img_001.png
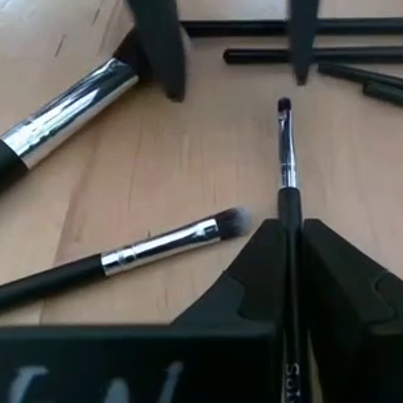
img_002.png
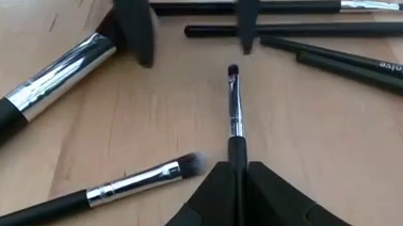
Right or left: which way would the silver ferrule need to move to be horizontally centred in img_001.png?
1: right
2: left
1
